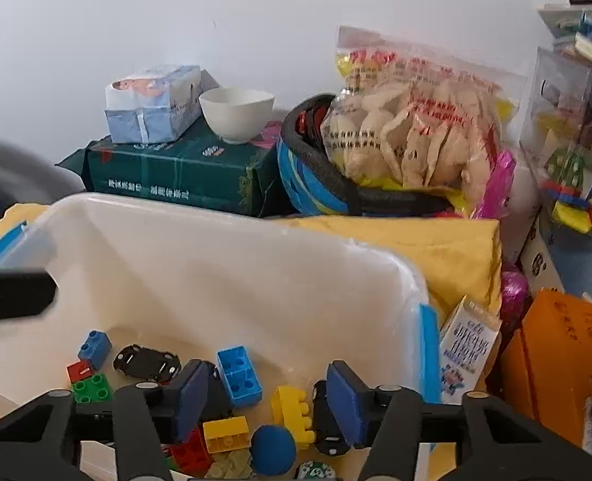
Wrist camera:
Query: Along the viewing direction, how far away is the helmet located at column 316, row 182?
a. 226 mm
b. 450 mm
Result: b. 450 mm
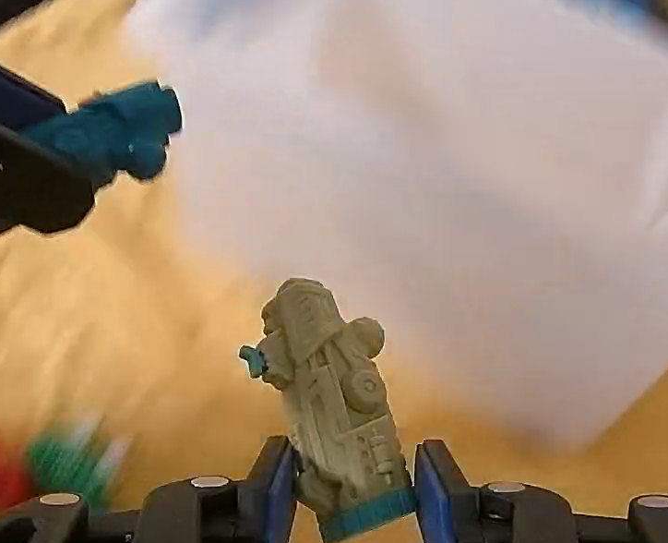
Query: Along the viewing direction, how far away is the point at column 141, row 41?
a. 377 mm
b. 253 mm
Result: b. 253 mm
